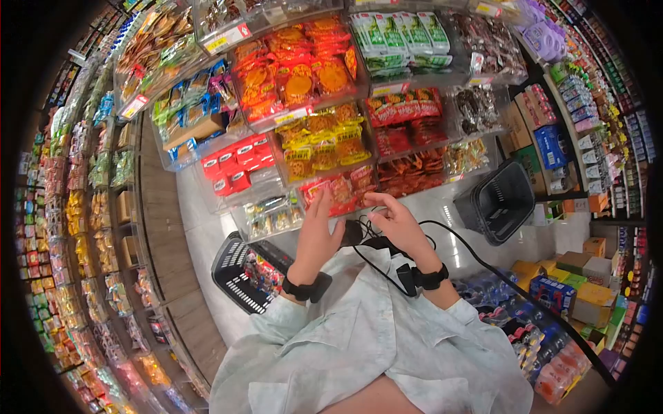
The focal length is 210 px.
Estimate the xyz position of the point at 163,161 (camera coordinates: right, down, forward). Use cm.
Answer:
(-50.3, -14.5, 44.4)

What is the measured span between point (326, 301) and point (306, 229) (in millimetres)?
175

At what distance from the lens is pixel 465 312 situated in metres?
0.336

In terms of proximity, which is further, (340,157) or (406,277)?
(340,157)

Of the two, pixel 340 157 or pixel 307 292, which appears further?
pixel 340 157

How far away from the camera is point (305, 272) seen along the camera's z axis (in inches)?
15.38

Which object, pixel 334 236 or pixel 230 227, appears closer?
pixel 334 236

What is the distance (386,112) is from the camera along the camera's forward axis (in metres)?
0.622

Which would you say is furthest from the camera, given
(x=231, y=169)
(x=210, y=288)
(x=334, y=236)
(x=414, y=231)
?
(x=210, y=288)

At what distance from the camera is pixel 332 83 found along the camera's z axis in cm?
44.2

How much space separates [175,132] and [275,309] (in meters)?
0.529

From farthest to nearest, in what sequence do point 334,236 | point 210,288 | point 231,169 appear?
point 210,288 > point 231,169 > point 334,236

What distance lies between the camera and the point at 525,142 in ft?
3.333

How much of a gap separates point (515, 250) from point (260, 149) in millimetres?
2081

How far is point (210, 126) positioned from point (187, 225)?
1399 millimetres

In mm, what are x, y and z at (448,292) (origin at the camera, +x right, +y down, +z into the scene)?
(217, 160, 359)

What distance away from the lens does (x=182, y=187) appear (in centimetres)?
146.3

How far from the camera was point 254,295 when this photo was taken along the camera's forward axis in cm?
118.8

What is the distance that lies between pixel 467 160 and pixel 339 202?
1.950ft

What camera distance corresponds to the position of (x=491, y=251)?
143.1 cm

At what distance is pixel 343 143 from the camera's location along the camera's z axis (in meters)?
0.677

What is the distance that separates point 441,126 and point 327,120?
434mm

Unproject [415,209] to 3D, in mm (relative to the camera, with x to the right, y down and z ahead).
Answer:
(553, -16, 1451)
